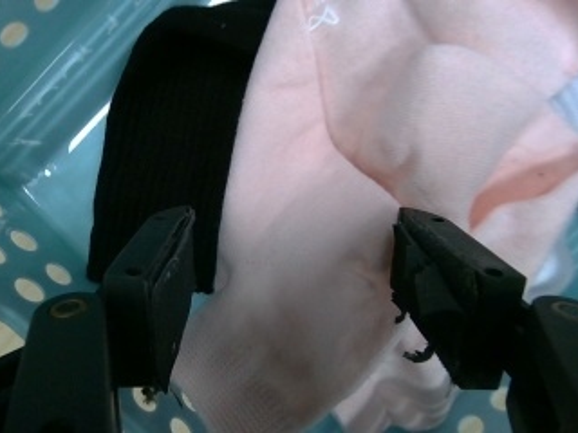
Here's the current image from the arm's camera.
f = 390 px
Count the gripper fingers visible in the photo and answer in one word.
Two
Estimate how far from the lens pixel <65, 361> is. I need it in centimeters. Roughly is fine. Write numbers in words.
Five centimetres.
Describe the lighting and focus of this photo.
Dim lighting, slightly soft focus
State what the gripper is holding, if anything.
It isn't clearly holding anything; its open jaws are on either side of some pale pink fabric.
